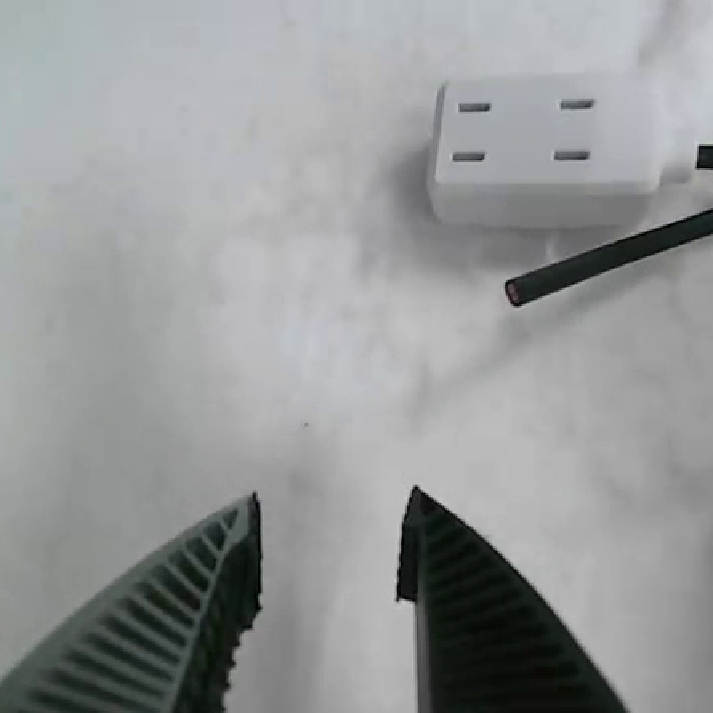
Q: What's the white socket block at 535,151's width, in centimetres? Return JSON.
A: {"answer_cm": 3.2}
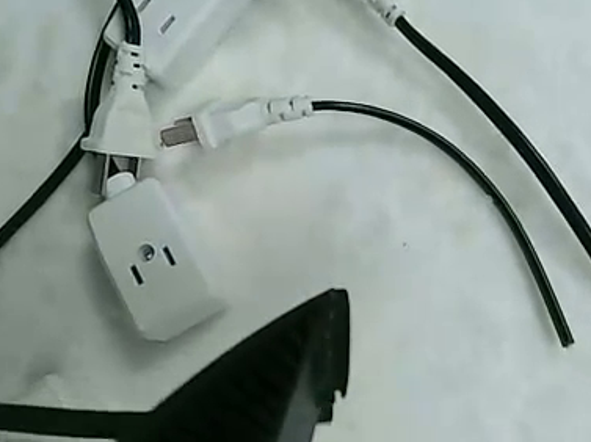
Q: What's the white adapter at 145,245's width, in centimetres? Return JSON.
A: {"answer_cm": 2.8}
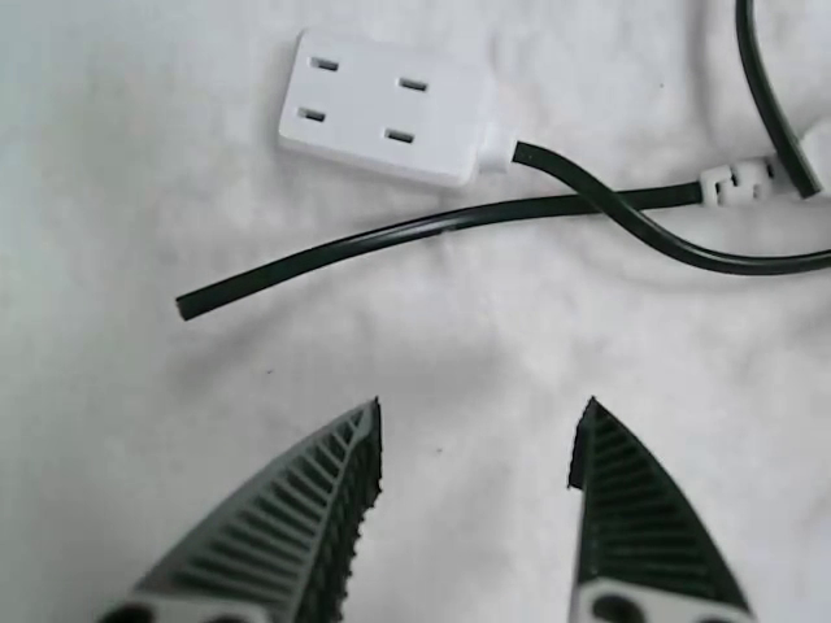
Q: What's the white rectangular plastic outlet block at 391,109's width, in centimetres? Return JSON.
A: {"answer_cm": 2.8}
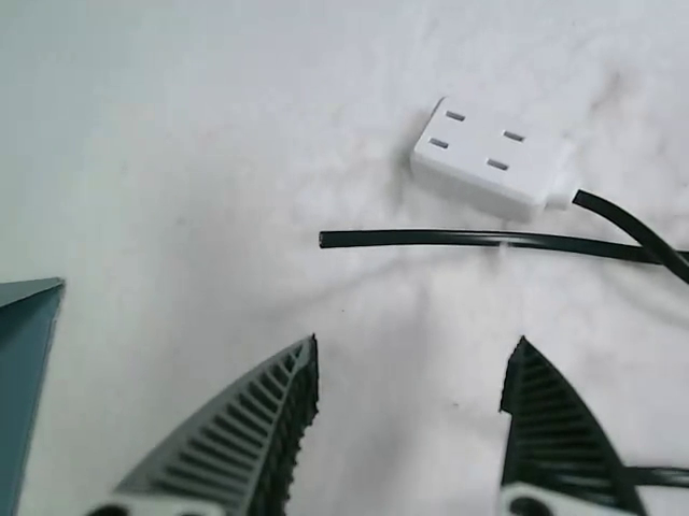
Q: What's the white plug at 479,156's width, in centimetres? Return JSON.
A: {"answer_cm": 3.1}
